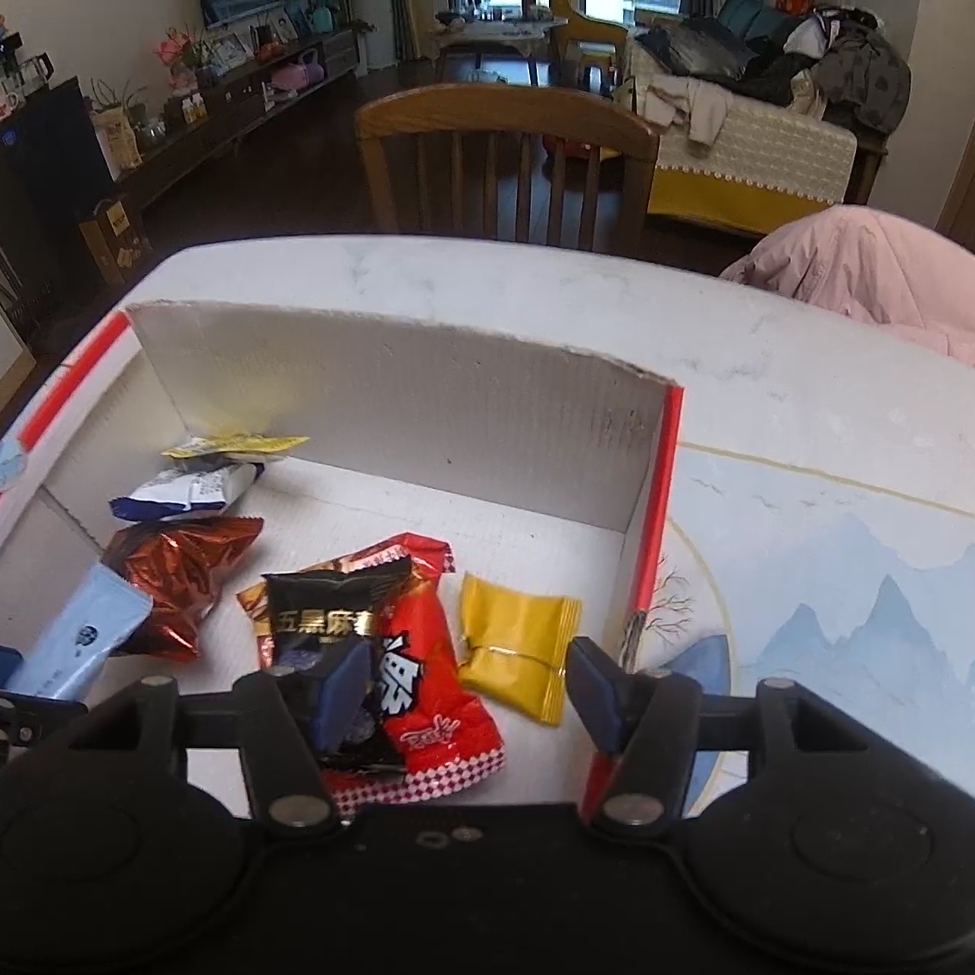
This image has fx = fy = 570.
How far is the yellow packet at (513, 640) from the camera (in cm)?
24.4
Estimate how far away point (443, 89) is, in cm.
65.7
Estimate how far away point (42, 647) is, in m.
0.184
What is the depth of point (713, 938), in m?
0.037
